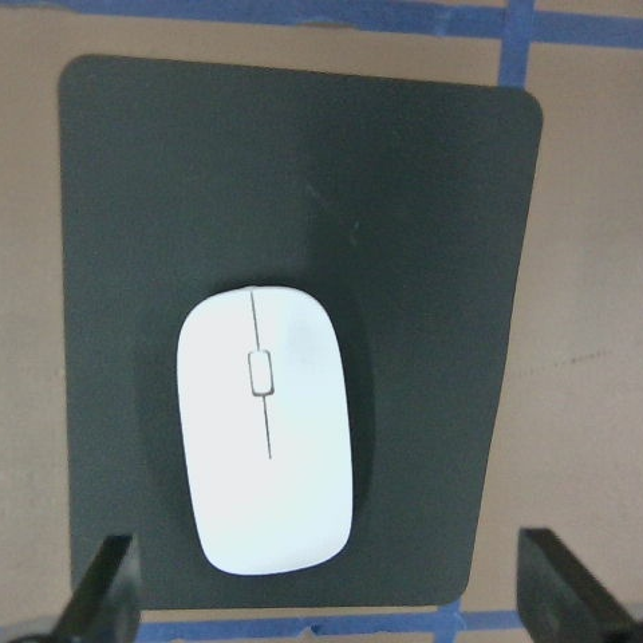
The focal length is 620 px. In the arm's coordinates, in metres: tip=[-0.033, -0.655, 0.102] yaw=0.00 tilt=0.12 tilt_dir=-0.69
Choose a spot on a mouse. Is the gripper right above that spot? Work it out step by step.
Mouse: at (261, 387)
Spot straight below the gripper: (291, 440)
Error right in the image ~ -0.010 m
Error up in the image ~ 0.020 m
Image right, in the arm's axes = (cos(yaw), sin(yaw)) = (cos(0.00), sin(0.00)) = (1.000, 0.000)
Image up, in the arm's axes = (-sin(yaw), cos(yaw)) = (0.000, 1.000)
Move = error right * image right + error up * image up = -0.010 * (1.000, 0.000) + 0.020 * (0.000, 1.000) = (-0.010, 0.020) m
Target = tip + move = (-0.033, -0.655) + (-0.010, 0.020) = (-0.043, -0.635) m
Length of the move = sqrt((-0.010)**2 + 0.020**2) = 0.022 m
Lined up (within 0.02 m)? 0.022 >= 0.02, so no
